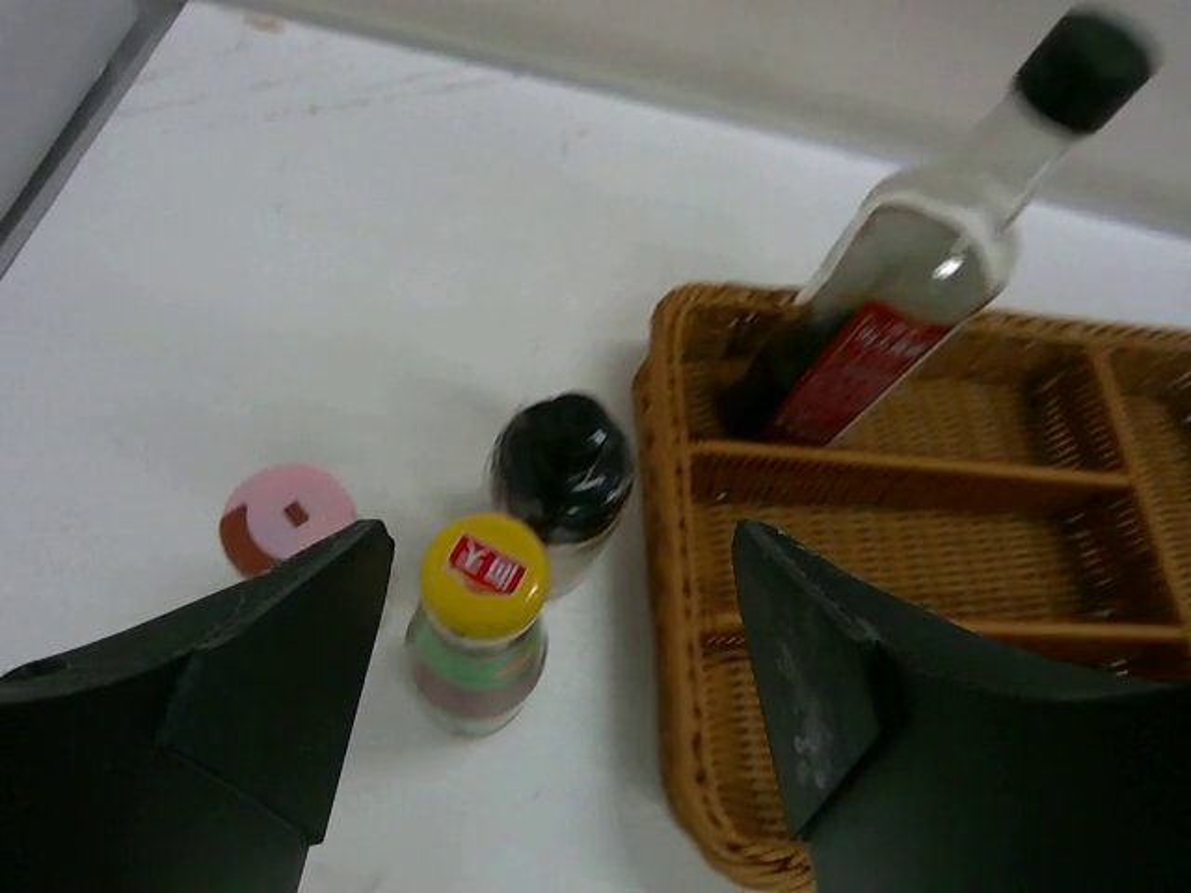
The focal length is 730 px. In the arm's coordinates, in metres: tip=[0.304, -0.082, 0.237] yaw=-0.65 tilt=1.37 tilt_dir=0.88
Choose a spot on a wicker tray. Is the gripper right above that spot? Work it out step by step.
Wicker tray: pixel (1011, 493)
Going straight down, the gripper lands at: (533, 599)
Gap right in the image: about 0.282 m
Gap up in the image: about 0.114 m
Image right, in the arm's axes = (cos(yaw), sin(yaw)) = (cos(-0.65), sin(-0.65)) = (0.796, -0.605)
Image up, in the arm's axes = (-sin(yaw), cos(yaw)) = (0.605, 0.796)
Move = gap right * image right + gap up * image up = 0.282 * (0.796, -0.605) + 0.114 * (0.605, 0.796) = (0.293, -0.080) m
Target = tip + move = (0.304, -0.082) + (0.293, -0.080) = (0.597, -0.162) m
Distance to move = sqrt(0.293^2 + (-0.080)^2) = 0.304 m
Lined up (within 0.02 m)? 0.304 >= 0.02, so no
